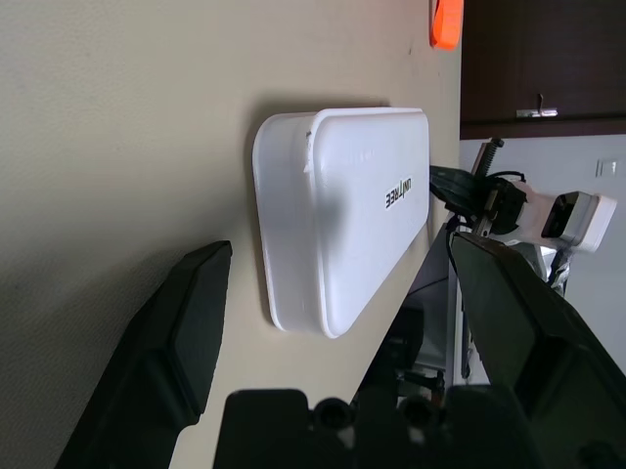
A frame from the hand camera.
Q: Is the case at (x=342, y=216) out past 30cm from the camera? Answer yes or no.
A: no
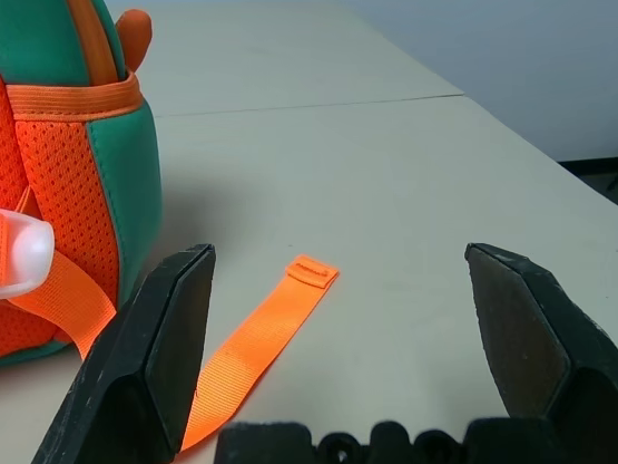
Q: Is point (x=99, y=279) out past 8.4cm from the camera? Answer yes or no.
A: yes
